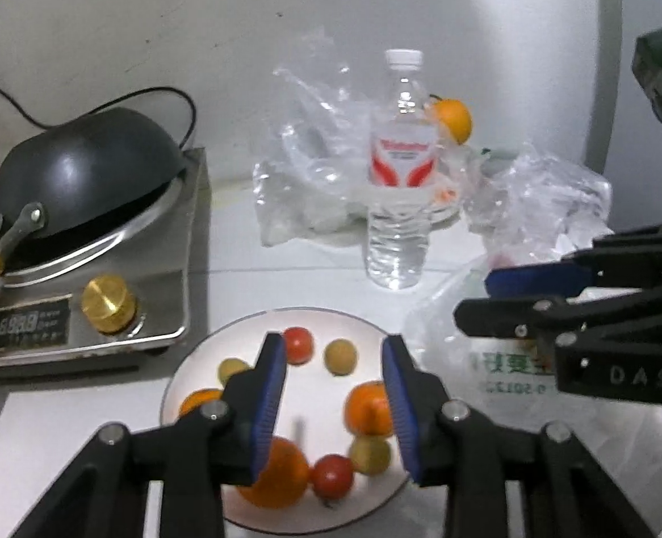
### Work out how far the point at x=213, y=290 is from the camera's viewpoint. Measure in centimetres. Just the number.
35.3

### Is it more than 7.1 cm from the camera to the point at x=256, y=500?
Yes.

### Which is at a greater distance from the camera, the point at x=576, y=261 or the point at x=380, y=134?
point at x=380, y=134

### Quick one: depth of the point at x=411, y=302? Measure in centimetres. Just the number.
33.4

### Depth check: which is nearer the camera, the point at x=365, y=327 or the point at x=256, y=278?
point at x=365, y=327

### Report the point-to-point distance between the point at x=576, y=261 and the point at x=256, y=500. Measure in centimetres. Just the number.
20.4

